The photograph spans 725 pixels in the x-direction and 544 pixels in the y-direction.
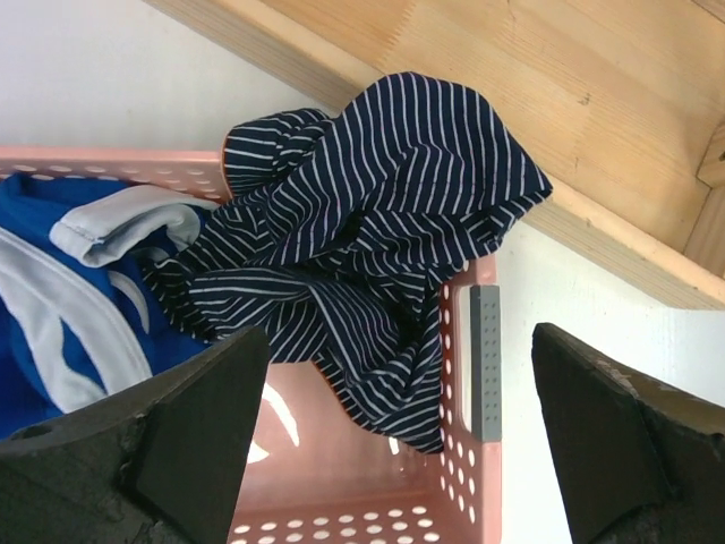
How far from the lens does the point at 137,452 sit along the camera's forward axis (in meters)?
0.081

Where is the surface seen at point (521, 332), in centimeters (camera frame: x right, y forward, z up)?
(11.0, 33.1, -4.2)

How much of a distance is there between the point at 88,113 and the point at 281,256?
0.170m

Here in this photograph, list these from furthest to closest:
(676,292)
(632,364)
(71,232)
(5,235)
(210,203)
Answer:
(632,364), (676,292), (210,203), (5,235), (71,232)

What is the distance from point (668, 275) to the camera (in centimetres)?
29.2

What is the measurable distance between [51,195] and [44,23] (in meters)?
0.143

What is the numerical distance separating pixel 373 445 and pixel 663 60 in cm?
35.0

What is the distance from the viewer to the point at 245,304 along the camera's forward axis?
0.808 ft

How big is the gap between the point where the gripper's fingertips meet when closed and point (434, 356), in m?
0.123

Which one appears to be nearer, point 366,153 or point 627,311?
point 366,153

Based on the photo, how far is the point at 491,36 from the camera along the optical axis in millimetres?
335

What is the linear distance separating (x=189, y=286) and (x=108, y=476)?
7.82 inches

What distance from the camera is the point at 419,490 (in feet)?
1.025

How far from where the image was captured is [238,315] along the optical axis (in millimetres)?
248

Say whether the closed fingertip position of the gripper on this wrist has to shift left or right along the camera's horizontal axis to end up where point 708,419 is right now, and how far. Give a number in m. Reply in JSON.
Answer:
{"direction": "right", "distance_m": 0.043}

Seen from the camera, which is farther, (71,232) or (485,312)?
(485,312)

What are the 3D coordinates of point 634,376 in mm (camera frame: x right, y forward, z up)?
(56, 95, -22)

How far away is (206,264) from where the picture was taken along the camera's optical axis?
280 mm

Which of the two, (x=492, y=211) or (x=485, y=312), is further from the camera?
(x=485, y=312)

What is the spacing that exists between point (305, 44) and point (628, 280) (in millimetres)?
265

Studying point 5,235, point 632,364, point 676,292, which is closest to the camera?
point 5,235

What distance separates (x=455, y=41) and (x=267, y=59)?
0.128 metres

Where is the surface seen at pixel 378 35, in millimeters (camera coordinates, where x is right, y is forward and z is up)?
(11, 327, 158)

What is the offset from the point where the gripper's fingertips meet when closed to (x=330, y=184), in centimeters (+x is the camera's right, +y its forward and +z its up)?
(-2.6, 7.7, 5.9)

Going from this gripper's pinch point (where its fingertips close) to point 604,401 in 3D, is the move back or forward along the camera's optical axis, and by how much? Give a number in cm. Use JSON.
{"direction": "back", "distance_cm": 5.6}

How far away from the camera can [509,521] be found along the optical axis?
322 millimetres

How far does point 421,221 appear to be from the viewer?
24.2 centimetres
